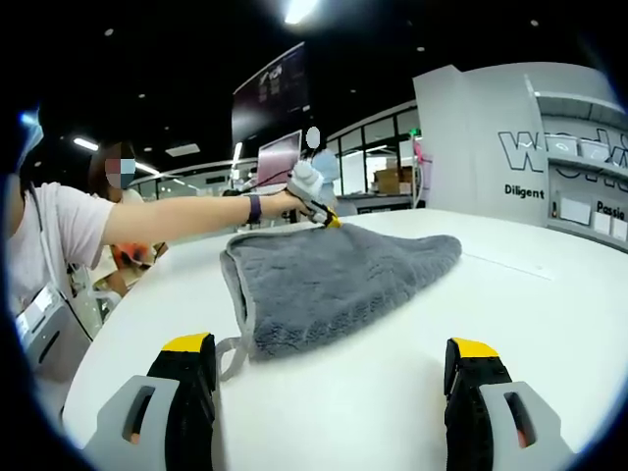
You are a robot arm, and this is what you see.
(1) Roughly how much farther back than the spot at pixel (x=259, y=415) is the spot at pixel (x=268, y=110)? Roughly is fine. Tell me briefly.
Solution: About 647 millimeters.
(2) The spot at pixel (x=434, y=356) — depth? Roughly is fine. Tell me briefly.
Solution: About 113 millimeters.
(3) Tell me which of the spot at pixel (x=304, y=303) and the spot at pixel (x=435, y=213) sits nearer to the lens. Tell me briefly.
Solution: The spot at pixel (x=304, y=303) is nearer.
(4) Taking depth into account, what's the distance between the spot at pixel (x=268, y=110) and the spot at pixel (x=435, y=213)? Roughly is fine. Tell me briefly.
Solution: Around 864 millimeters.
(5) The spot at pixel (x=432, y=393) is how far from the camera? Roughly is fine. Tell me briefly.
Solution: Looks like 84 millimeters.
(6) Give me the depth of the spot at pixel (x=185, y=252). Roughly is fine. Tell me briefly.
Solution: I'd estimate 443 millimeters.
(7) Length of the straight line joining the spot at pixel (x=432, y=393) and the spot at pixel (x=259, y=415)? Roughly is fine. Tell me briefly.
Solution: I get 97 millimeters.
